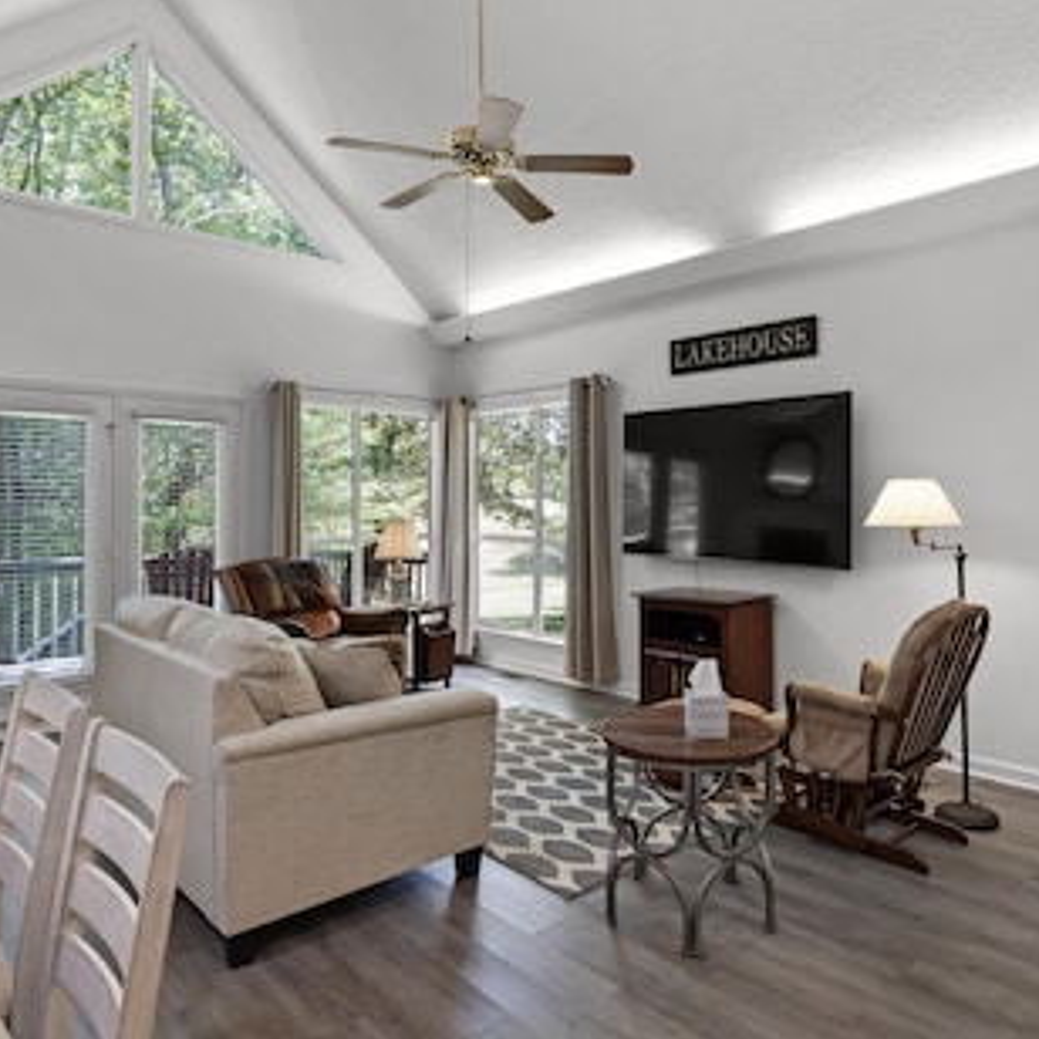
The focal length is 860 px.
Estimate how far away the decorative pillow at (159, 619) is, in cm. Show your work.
Opposite edges: (122, 599), (205, 611)
Physical span ≈ 33.7 cm
Apparent span = sqrt((205 - 122)^2 + (611 - 599)^2) = 84 px
Distance from the camera = focal length * physical span / apparent span = 860 * 33.7 / 84 = 345.0 cm
